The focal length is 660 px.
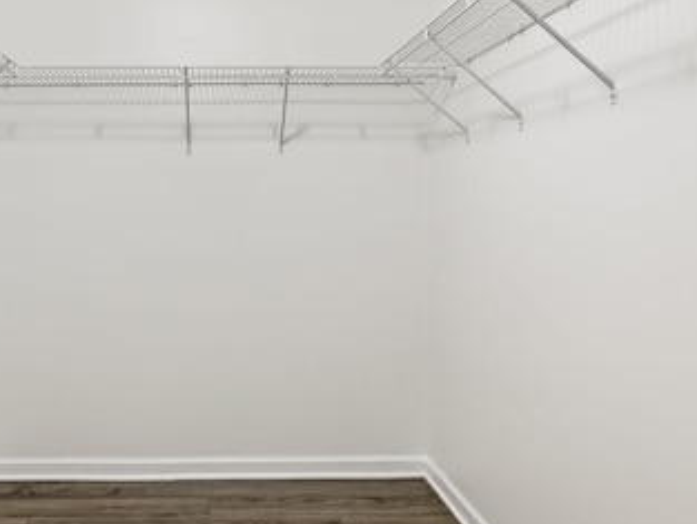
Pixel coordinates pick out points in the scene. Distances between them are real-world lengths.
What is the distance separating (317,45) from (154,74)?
30.4 inches

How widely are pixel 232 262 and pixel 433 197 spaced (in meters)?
0.97

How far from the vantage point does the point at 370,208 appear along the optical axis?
3.18m

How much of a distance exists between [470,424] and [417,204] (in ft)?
3.35

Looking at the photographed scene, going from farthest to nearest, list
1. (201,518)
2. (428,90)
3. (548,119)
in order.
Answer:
(428,90) → (201,518) → (548,119)

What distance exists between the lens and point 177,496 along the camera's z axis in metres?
2.85

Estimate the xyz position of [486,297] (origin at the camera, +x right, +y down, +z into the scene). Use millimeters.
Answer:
(496, 128, 2651)

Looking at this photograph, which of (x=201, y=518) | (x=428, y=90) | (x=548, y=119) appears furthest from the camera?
(x=428, y=90)

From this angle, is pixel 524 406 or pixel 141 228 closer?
pixel 524 406

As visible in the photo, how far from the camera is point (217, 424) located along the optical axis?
309 cm

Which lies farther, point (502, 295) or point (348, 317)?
point (348, 317)

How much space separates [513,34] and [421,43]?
304 millimetres

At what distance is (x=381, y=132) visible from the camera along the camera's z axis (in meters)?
3.16

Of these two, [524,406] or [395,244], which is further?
[395,244]

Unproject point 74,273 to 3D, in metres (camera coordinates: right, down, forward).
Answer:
(-1.28, 0.06, 2.90)

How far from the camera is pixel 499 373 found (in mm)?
2547

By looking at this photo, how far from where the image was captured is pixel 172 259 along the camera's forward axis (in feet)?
9.81

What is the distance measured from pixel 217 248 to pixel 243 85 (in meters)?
0.77

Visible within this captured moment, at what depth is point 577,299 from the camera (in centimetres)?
201

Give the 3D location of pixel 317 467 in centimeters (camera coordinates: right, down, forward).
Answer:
(-17, 96, 319)

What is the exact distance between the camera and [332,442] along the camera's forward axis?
126 inches

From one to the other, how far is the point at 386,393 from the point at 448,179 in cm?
105

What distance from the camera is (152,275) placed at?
9.76 feet
